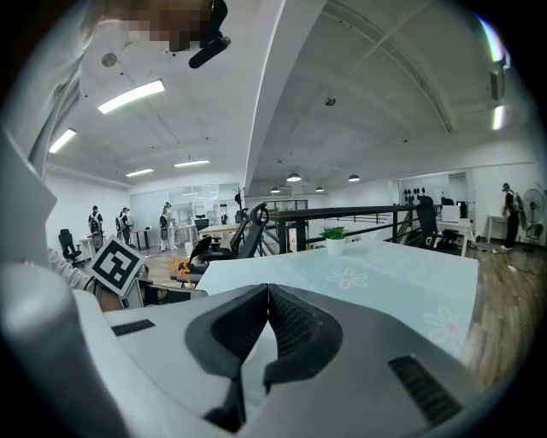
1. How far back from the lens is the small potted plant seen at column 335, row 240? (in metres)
Roughly 0.6 m.
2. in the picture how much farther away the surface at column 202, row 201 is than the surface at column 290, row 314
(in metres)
The surface at column 202, row 201 is farther by 4.5 m.
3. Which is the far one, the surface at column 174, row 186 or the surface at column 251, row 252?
The more distant is the surface at column 174, row 186.
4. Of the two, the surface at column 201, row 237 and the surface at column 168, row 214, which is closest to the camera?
The surface at column 201, row 237.
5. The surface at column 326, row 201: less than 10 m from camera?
yep
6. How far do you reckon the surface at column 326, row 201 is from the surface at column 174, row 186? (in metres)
~6.6 m
